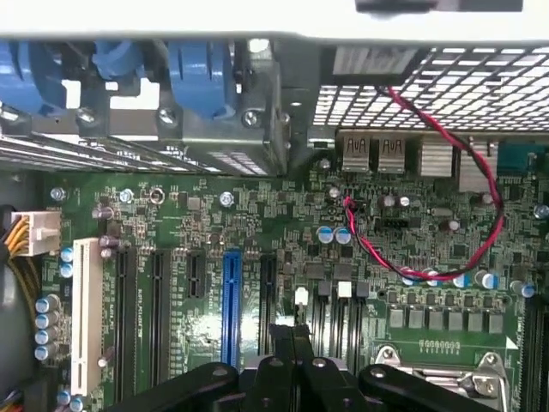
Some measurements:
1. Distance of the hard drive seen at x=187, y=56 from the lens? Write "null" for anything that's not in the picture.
null
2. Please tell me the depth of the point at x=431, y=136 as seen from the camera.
approx. 154 millimeters
